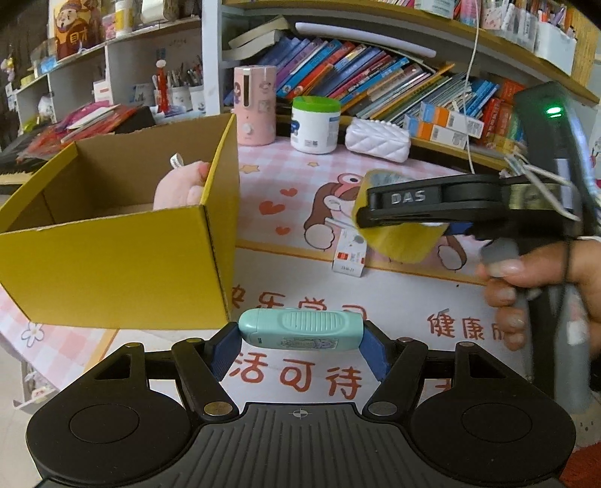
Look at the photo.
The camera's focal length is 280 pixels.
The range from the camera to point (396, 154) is 48.1 cm.
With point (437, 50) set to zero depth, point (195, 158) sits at -15.7 cm.
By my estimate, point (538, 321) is 11.3 cm from the camera.
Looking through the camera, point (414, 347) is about 9.2 cm away.
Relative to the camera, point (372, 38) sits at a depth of 44.6 cm.
